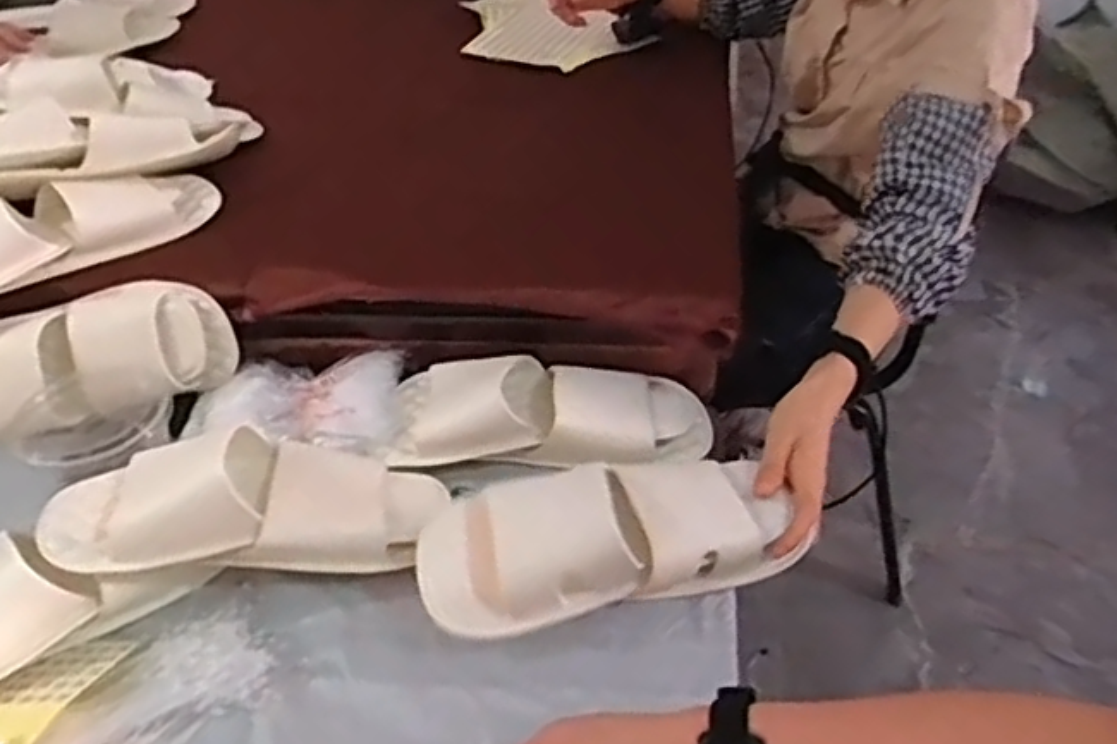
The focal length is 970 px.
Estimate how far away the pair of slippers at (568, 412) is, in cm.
84.5
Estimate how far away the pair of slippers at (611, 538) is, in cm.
70.3
